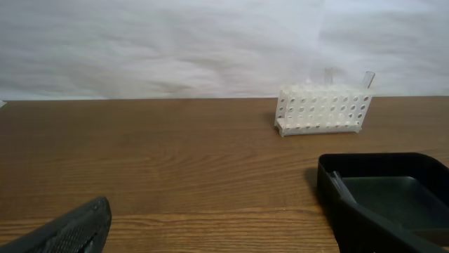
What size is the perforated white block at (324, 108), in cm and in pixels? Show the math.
Real span ~ 18.1 cm
Endpoints: (276, 111), (367, 106)
Span in the image = sqrt((367 - 276)**2 + (111 - 106)**2) = 91 px
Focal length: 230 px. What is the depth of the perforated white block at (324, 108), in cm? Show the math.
Depth = focal length * real span / span in the image = 230 * 18.1 / 91 = 45.7 cm
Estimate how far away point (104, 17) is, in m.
0.52
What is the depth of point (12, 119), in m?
0.52
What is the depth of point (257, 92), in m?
0.64
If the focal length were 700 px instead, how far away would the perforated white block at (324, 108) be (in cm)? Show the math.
Depth = focal length * real span / span in the image = 700 * 18.1 / 91 = 139.2 cm
